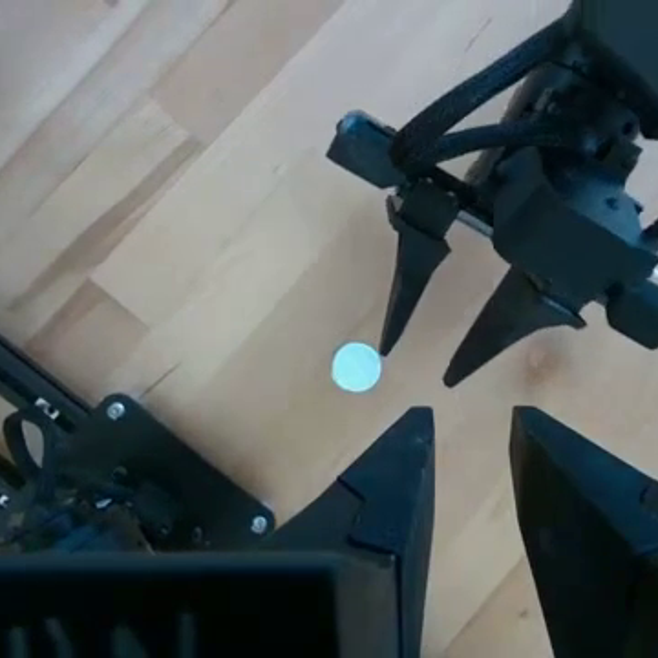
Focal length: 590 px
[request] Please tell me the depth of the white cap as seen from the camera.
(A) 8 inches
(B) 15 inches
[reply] (B)
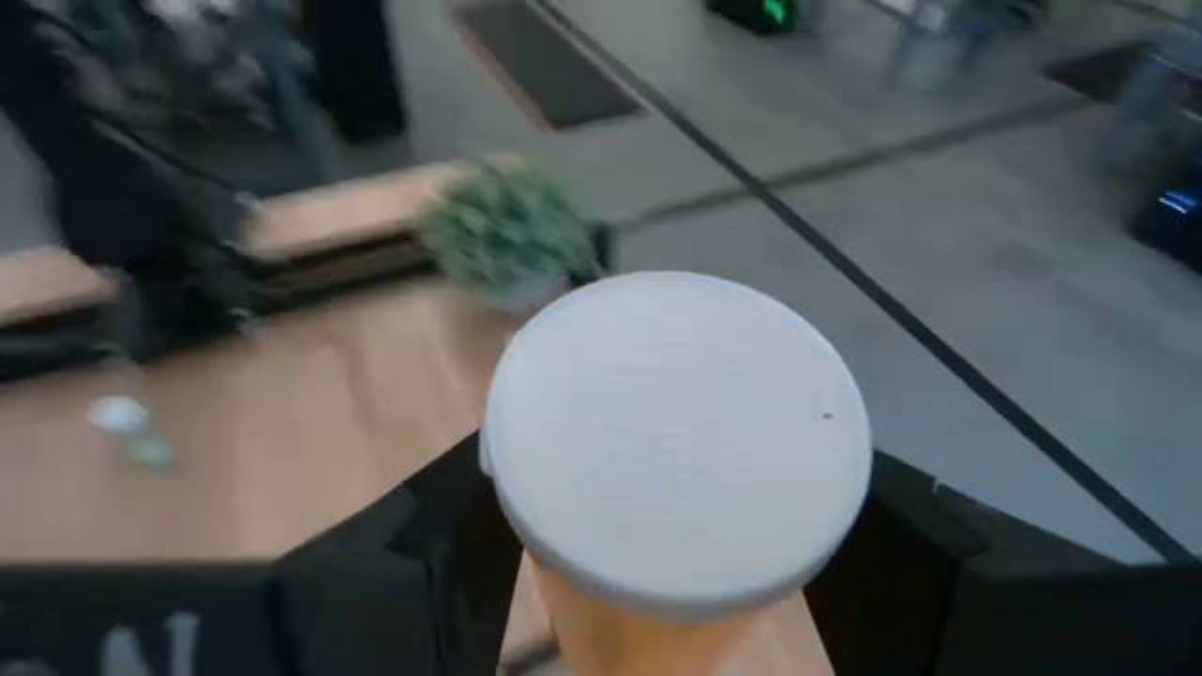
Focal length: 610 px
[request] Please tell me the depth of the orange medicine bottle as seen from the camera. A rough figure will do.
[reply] 3 inches
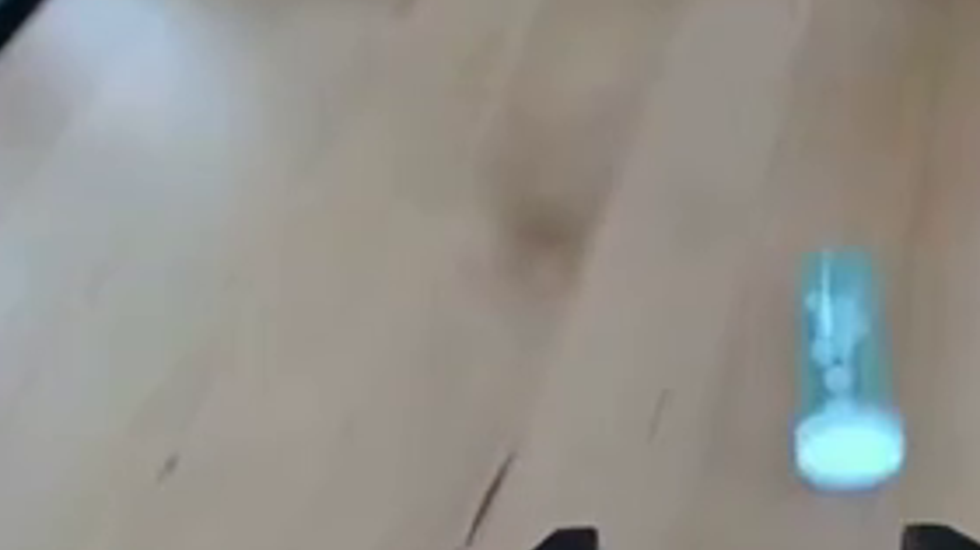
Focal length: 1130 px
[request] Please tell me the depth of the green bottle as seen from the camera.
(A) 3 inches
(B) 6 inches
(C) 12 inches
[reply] (C)
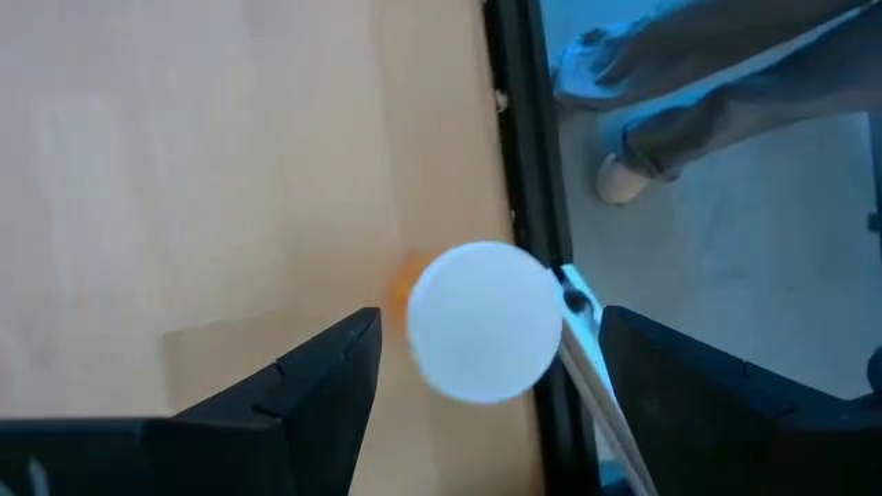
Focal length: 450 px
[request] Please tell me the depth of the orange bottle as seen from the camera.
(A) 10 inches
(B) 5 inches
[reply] (B)
